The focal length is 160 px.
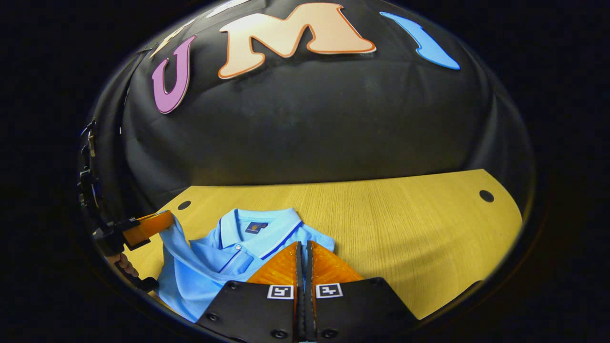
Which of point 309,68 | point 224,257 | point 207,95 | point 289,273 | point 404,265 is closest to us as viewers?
point 289,273

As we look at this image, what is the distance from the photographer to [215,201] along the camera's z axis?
1.238 feet

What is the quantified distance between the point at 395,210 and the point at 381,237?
0.251 ft

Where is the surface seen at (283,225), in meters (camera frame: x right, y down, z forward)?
(-0.038, 0.099, 0.254)

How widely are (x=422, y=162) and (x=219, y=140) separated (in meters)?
0.523

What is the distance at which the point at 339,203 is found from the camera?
0.294 metres

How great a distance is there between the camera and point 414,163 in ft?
0.988

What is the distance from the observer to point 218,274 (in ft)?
0.480

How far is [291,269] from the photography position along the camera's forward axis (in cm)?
8.9

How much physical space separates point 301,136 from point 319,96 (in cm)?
10.5

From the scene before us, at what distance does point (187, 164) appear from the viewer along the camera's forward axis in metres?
0.400

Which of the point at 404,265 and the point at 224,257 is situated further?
the point at 224,257

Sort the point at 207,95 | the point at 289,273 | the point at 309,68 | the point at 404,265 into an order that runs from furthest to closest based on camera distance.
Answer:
the point at 207,95, the point at 309,68, the point at 404,265, the point at 289,273

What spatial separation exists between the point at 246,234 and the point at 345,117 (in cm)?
32.2

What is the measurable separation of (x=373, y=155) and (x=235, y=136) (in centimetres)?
32.8

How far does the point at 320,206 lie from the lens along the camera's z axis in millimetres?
300

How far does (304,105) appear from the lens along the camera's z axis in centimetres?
27.7

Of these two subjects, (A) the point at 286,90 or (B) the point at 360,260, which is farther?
(A) the point at 286,90

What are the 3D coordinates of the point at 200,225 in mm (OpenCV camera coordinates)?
(-248, 133, 282)

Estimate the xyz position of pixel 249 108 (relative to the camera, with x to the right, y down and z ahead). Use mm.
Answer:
(-122, -168, 290)

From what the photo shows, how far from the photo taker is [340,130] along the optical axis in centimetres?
29.7

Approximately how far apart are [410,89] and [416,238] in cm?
32.4

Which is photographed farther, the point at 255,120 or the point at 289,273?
the point at 255,120
